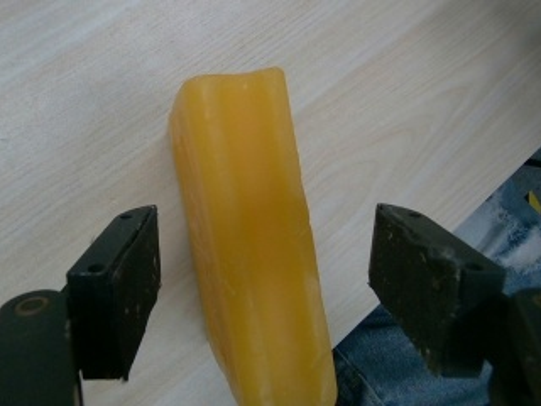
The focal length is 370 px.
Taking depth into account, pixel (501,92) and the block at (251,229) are 8.4 inches apart.
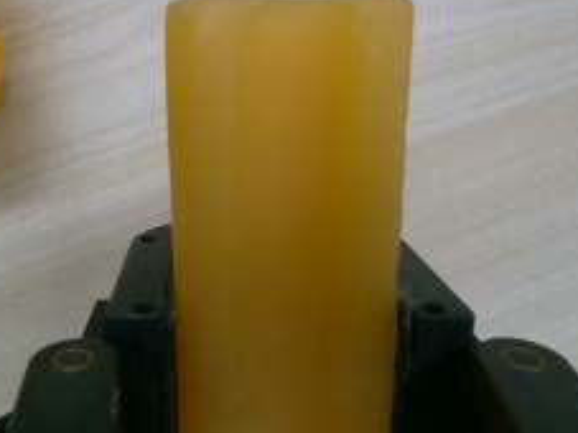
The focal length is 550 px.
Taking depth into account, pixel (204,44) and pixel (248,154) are 0.6 inches apart.
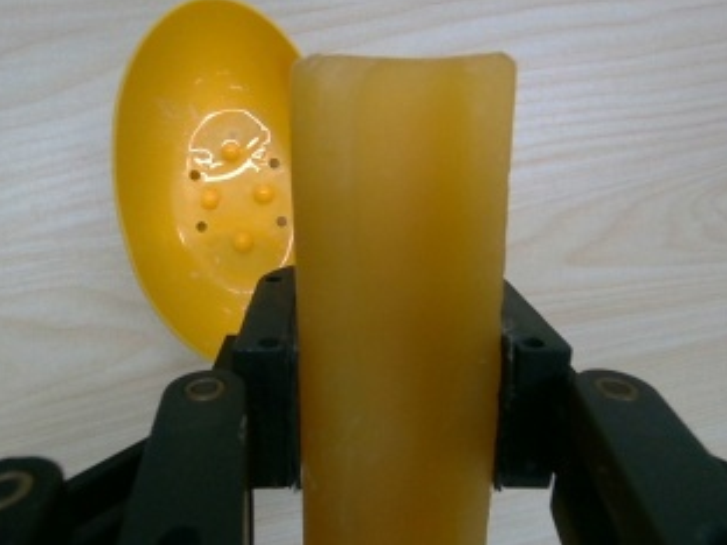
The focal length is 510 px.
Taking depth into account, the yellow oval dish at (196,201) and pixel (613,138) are 8.1 inches apart.
